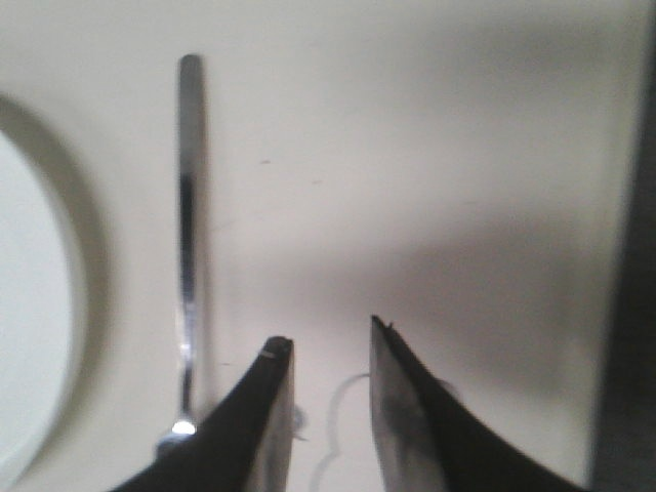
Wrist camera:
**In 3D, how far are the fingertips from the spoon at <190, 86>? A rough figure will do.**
Roughly 0.13 m.

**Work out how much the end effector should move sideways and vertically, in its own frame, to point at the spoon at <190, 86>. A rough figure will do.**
0.06 m left, 0.06 m up.

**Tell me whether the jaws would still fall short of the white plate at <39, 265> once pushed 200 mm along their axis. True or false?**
False.

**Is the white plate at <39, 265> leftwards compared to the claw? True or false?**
True.

